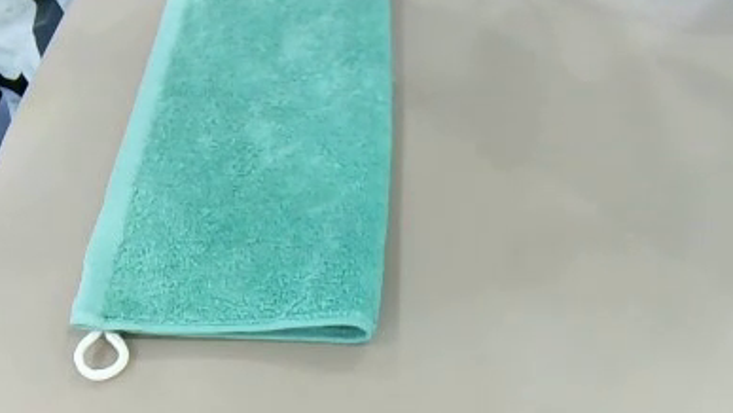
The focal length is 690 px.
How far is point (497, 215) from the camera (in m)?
0.40
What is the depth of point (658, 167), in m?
0.42
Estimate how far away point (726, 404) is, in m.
0.34
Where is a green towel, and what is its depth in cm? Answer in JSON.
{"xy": [241, 226], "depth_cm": 40.3}
